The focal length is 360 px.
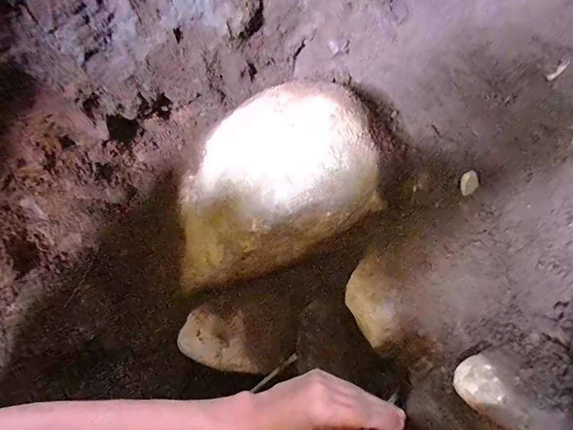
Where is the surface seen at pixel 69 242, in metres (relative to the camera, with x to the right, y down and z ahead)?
(-0.329, 0.042, 0.539)

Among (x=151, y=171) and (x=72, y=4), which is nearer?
(x=72, y=4)

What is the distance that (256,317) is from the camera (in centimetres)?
49.1

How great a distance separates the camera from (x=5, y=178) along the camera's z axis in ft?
1.649

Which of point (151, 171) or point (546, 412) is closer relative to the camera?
point (546, 412)

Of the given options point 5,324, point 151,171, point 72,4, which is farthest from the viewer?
point 151,171

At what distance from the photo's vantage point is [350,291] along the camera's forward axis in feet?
1.417

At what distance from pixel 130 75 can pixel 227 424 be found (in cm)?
45.4

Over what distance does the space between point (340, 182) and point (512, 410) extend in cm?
26.8

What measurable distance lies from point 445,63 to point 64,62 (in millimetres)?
489

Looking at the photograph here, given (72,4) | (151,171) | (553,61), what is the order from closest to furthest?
(553,61) < (72,4) < (151,171)

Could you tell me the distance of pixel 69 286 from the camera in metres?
0.522

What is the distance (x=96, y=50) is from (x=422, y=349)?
0.545 metres

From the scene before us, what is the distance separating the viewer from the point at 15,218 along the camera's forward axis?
1.693 ft

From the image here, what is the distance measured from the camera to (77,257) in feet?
1.759

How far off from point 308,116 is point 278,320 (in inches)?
10.87

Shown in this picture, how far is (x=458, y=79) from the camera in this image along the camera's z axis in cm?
44.8

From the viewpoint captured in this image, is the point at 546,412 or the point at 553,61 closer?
the point at 546,412

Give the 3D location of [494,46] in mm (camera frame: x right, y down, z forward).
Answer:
(232, -188, 397)

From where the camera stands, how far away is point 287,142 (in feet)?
1.387

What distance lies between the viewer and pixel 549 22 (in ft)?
1.196

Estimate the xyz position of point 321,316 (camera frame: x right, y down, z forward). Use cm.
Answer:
(4.9, 14.3, 50.1)

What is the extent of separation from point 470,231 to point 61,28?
55.3cm
